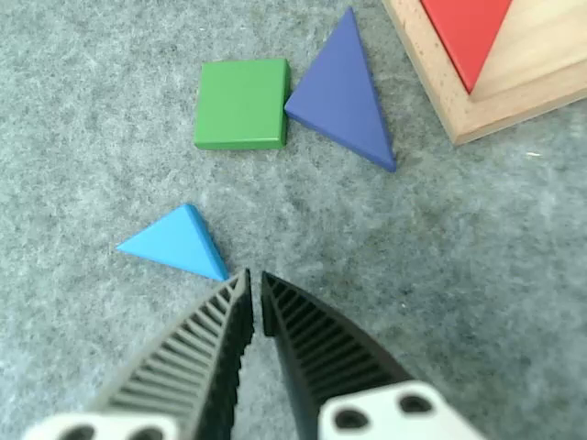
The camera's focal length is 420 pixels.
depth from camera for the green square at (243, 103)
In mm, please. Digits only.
161

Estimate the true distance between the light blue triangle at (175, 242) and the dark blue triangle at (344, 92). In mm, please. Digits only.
84

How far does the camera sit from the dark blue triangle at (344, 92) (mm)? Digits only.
155

